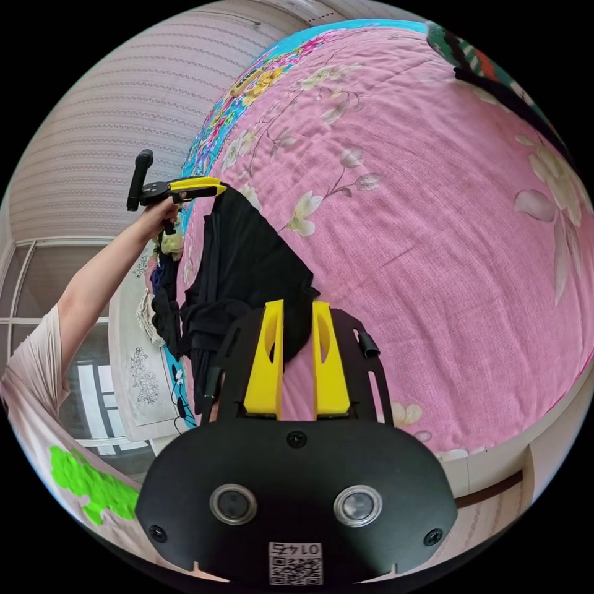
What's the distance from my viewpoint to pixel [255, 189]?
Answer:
32.2cm.
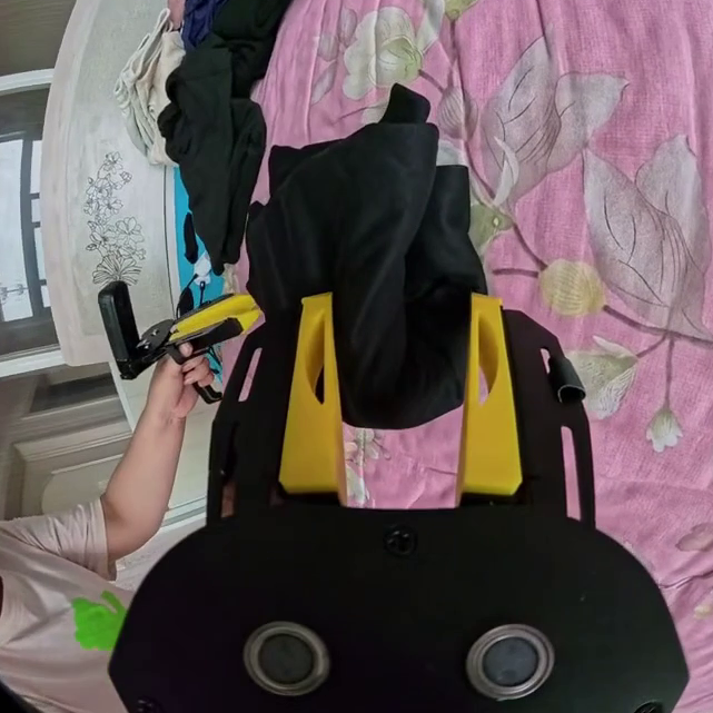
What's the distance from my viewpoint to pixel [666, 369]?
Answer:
12.8cm.
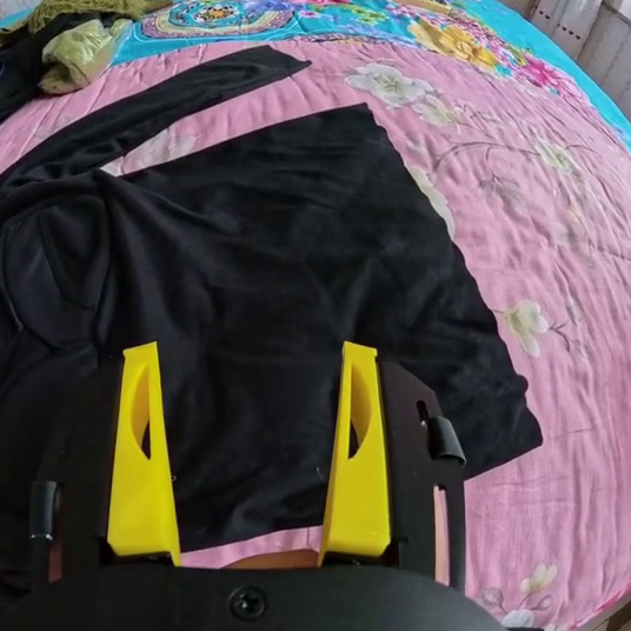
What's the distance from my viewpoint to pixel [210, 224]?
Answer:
35.8cm.
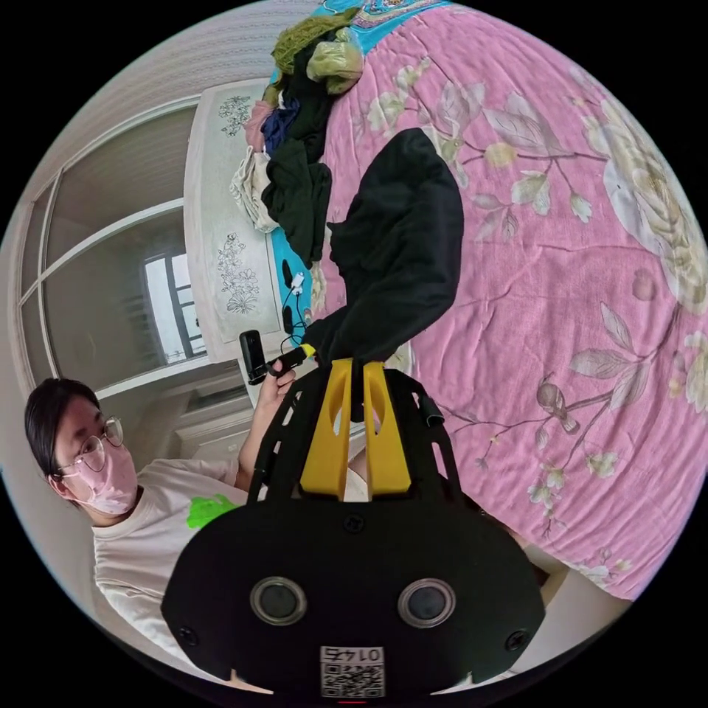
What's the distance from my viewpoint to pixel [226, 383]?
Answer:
360.1cm.
